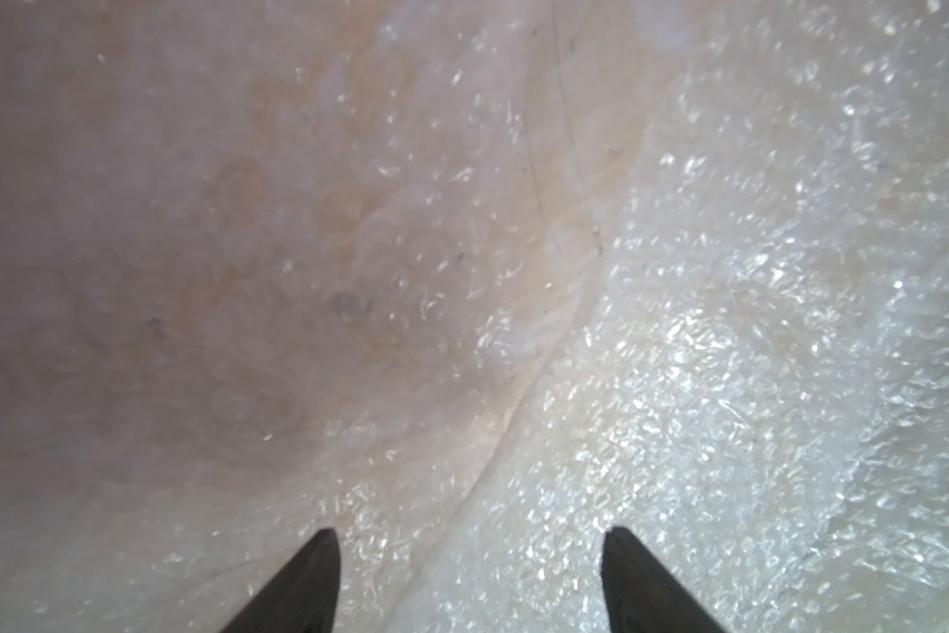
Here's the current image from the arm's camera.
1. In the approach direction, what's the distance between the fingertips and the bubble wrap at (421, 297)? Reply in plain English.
Along the tool axis, the bubble wrap at (421, 297) sits beyond the tool tip by 3.5cm.
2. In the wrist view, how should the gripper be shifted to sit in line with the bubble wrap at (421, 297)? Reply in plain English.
The alignment correction needed for the bubble wrap at (421, 297) in the gripper's frame is 1.3cm left and 4.9cm up.
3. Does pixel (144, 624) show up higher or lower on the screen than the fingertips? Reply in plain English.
In the photo, pixel (144, 624) appears lower than the fingertips.
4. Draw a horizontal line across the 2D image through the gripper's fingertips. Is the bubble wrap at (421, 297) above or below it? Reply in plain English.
In the 2D image, the bubble wrap at (421, 297) is above the gripper's fingertips.
